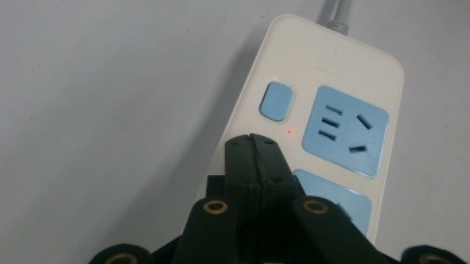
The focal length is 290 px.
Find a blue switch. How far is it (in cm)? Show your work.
Location: (276, 101)
Opposite edges: (262, 97), (288, 105)
Size in pixels = √((288 - 262)² + (105 - 97)²) = 27 px
True size ≈ 1.2 cm
Depth = focal length · true size / size in pixels = 290 · 1.2 / 27 = 12.9 cm
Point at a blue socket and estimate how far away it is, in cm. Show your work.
Location: (345, 128)
Opposite edges: (310, 116), (383, 146)
Size in pixels = √((383 - 310)² + (146 - 116)²) = 79 px
True size ≈ 3.4 cm
Depth = focal length · true size / size in pixels = 290 · 3.4 / 79 = 12.5 cm
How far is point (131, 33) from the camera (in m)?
0.162
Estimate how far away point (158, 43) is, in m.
0.162
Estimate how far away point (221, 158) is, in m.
0.098
